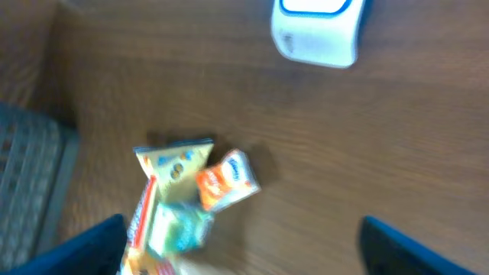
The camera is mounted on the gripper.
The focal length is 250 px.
In reality, the snack packet seen at <226, 182> is 7.1 centimeters wide.
The z-distance from the camera to the snack packet seen at <226, 182> is 29.4 centimeters.
